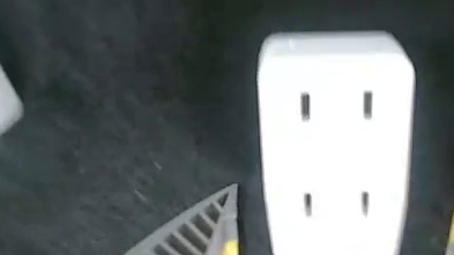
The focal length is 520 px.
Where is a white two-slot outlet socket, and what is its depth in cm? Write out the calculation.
Location: (335, 91)
Opposite edges: (262, 155), (409, 155)
Apparent size = 409 − 262 = 147 px
Real size ≈ 2.9 cm
Depth = focal length × real size / apparent size = 520 × 2.9 / 147 = 10.3 cm
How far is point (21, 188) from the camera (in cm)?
13.4
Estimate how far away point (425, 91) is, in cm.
12.0
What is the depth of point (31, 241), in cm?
14.1
